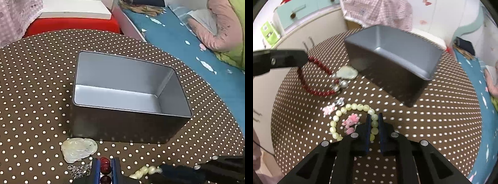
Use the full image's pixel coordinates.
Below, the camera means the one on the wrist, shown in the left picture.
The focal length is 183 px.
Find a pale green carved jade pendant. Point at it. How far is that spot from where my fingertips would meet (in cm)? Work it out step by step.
Where the fingertips would meet: at (107, 165), depth ≈ 13.1 cm
Pale green carved jade pendant: at (78, 150), depth ≈ 21.4 cm
Ahead = object depth - fingertip depth = 21.4 - 13.1 = 8.3 cm
Right of the fingertips ≈ -3.4 cm
Down from the fingertips ≈ 0.4 cm
Straight-line distance = √(ahead² + right² + down²) = √(8.3² + (-3.4)² + 0.4²) = 9.0 cm
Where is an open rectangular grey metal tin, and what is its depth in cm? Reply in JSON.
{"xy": [130, 96], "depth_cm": 28.5}
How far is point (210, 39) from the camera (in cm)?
116.2
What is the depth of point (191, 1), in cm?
144.9
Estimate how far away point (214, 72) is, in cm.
101.4
